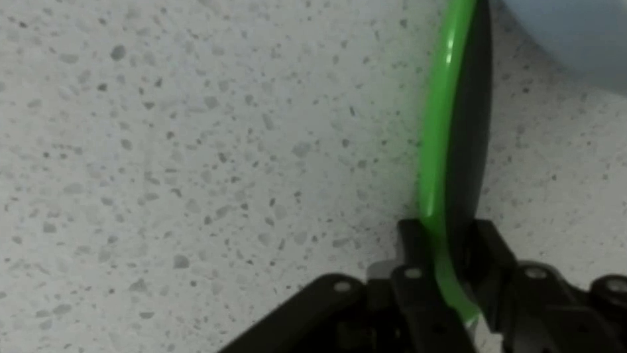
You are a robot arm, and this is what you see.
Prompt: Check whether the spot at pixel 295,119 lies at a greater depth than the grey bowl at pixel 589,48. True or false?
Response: True.

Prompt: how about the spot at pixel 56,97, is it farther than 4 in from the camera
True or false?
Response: True.

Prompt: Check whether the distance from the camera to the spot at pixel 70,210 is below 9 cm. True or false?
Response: False.

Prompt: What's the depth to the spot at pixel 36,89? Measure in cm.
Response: 13.6 cm.

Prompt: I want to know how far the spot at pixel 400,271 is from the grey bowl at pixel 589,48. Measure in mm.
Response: About 76 mm.

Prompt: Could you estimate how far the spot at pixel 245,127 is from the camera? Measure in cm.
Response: About 15.0 cm from the camera.

